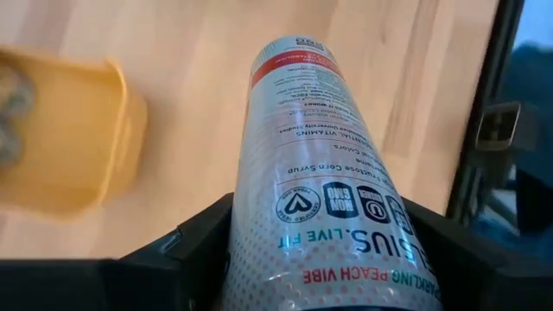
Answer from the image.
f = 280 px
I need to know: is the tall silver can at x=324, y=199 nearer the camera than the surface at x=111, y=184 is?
yes
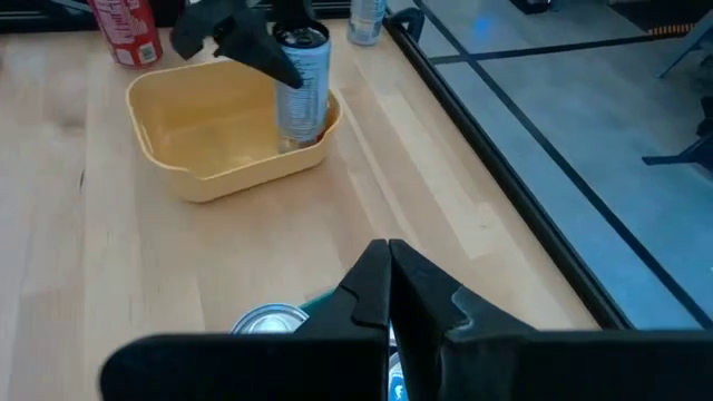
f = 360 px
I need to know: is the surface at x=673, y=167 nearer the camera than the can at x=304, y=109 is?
no
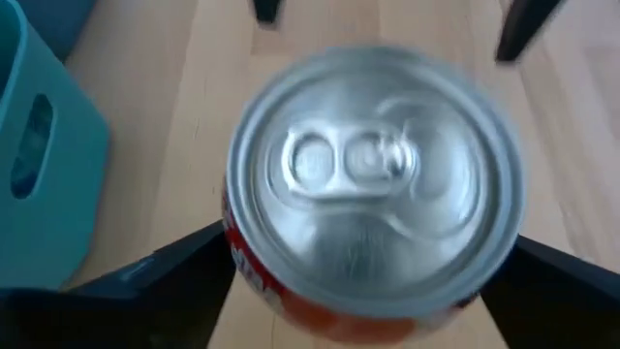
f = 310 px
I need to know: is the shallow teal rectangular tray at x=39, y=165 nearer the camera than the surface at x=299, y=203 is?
no
